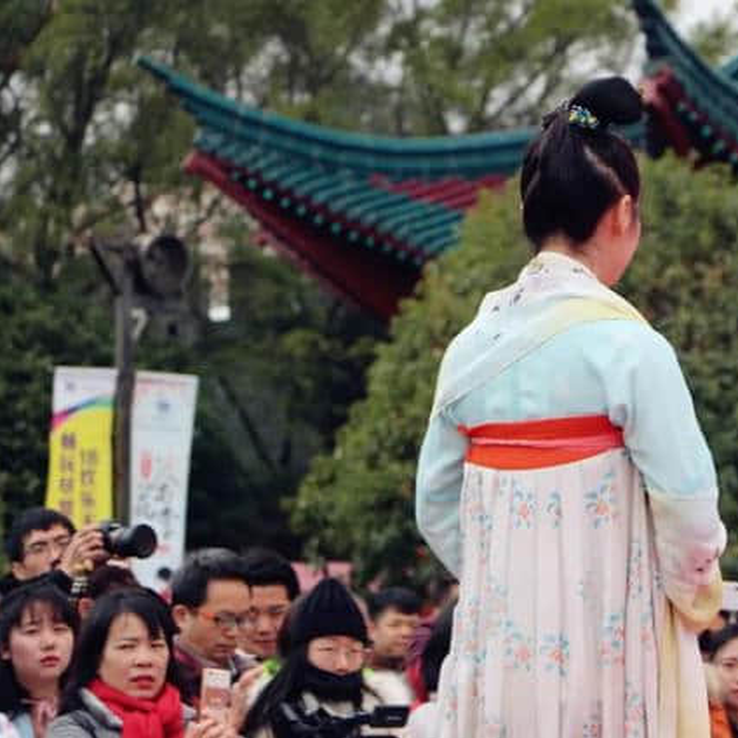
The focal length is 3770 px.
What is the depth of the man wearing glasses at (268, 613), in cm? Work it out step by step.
Endpoints: (265, 548), (265, 664)
Actual size ~ 35.3 cm
Size in the image = 664 - 548 = 116 px
Distance from the camera = focal length * actual size / size in the image = 3770 * 35.3 / 116 = 1147.2 cm
